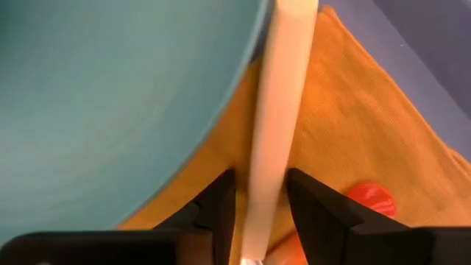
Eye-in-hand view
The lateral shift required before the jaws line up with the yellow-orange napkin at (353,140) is 0.041 meters to the right.
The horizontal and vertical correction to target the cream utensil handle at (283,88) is 0.008 meters to the right and 0.041 meters up.
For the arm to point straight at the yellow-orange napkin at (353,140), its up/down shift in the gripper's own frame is 0.018 meters up.
